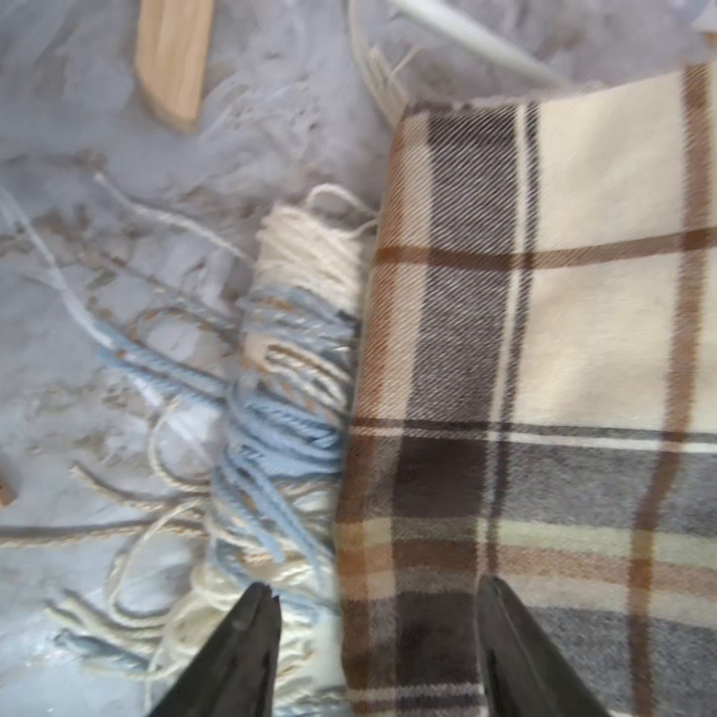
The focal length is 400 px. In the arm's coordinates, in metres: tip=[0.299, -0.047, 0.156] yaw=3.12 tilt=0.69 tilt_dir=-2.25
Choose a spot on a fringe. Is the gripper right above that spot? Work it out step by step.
Fringe: at (285, 403)
Going straight down, the gripper lands at: (277, 498)
Error right in the image ≈ 0.002 m
Error up in the image ≈ 0.043 m
Image right, in the arm's axes = (cos(yaw), sin(yaw)) = (cos(3.12), sin(3.12)) = (-1.000, 0.022)
Image up, in the arm's axes = (-sin(yaw), cos(yaw)) = (-0.022, -1.000)
Move = error right * image right + error up * image up = 0.002 * (-1.000, 0.022) + 0.043 * (-0.022, -1.000) = (-0.003, -0.043) m
Goal = tip + move = (0.299, -0.047) + (-0.003, -0.043) = (0.296, -0.090) m
Distance to move = sqrt((-0.003)^2 + (-0.043)^2) = 0.043 m
Lined up (within 0.02 m)? 0.043 >= 0.02, so no
